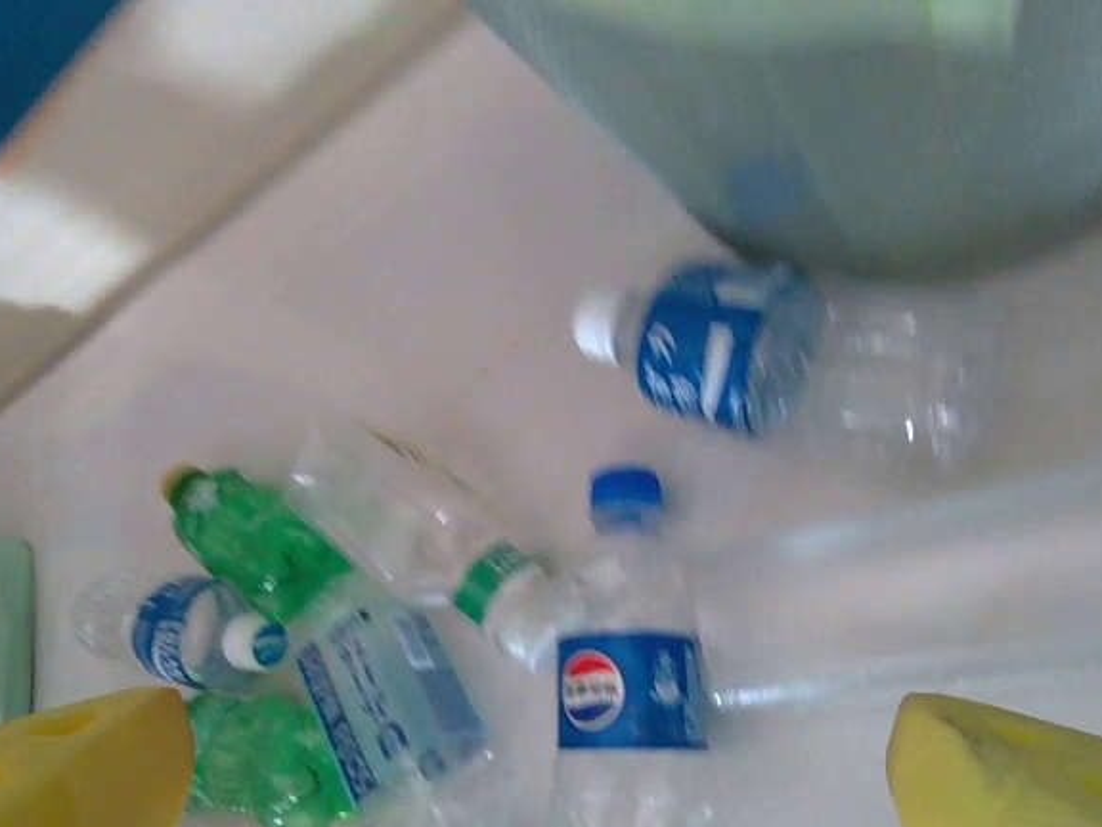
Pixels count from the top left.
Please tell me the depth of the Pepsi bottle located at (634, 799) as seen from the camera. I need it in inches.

The depth is 10.1 in.

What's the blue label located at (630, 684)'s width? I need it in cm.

About 5.2 cm.

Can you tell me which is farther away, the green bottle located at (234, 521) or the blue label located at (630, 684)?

Farther: the green bottle

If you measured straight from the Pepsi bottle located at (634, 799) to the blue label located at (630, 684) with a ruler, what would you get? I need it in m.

~0.038 m

